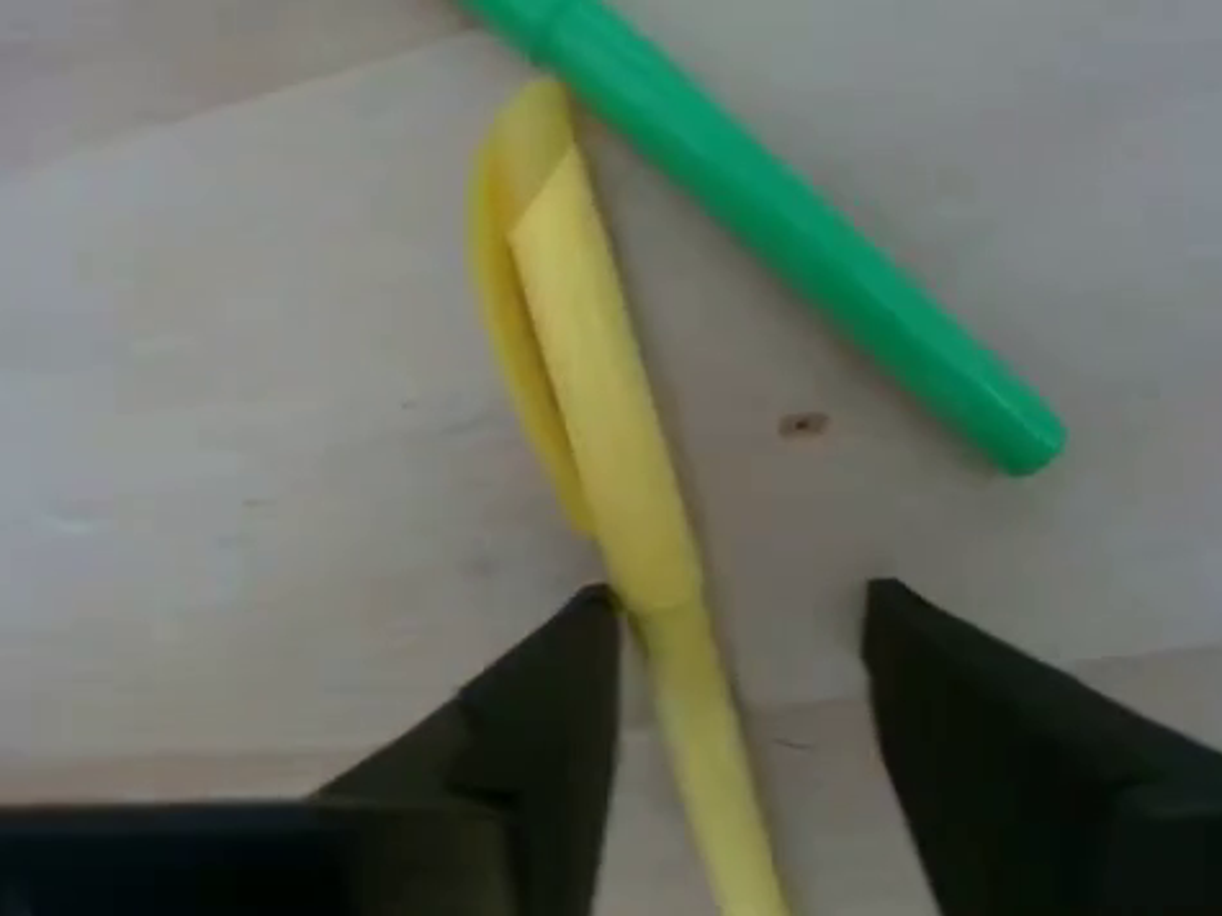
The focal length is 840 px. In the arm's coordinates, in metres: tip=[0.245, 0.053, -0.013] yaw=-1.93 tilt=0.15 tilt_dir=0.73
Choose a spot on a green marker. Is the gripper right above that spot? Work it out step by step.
Green marker: at (767, 222)
Where the gripper would land: (733, 606)
Error right in the picture ≈ 0.003 m
Error up in the picture ≈ 0.049 m
Picture right, in the arm's axes = (cos(yaw), sin(yaw)) = (cos(-1.93), sin(-1.93)) = (-0.352, -0.936)
Picture up, in the arm's axes = (-sin(yaw), cos(yaw)) = (0.936, -0.352)
Move = error right * picture right + error up * picture up = 0.003 * (-0.352, -0.936) + 0.049 * (0.936, -0.352) = (0.045, -0.020) m
Goal = tip + move = (0.245, 0.053) + (0.045, -0.020) = (0.290, 0.033) m
Length of the move = sqrt(0.045^2 + (-0.020)^2) = 0.049 m
Lined up (within 0.02 m)? 0.049 >= 0.02, so no
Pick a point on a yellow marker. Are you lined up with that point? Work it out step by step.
Yellow marker: at (600, 389)
Where the gripper would land: (733, 606)
Error right in the picture ≈ -0.017 m
Error up in the picture ≈ 0.030 m
Picture right, in the arm's axes = (cos(yaw), sin(yaw)) = (cos(-1.93), sin(-1.93)) = (-0.352, -0.936)
Picture up, in the arm's axes = (-sin(yaw), cos(yaw)) = (0.936, -0.352)
Move = error right * picture right + error up * picture up = -0.017 * (-0.352, -0.936) + 0.030 * (0.936, -0.352) = (0.034, 0.005) m
Goal = tip + move = (0.245, 0.053) + (0.034, 0.005) = (0.279, 0.058) m
Length of the move = sqrt(0.034^2 + 0.005^2) = 0.034 m
Lined up (within 0.02 m)? 0.034 >= 0.02, so no
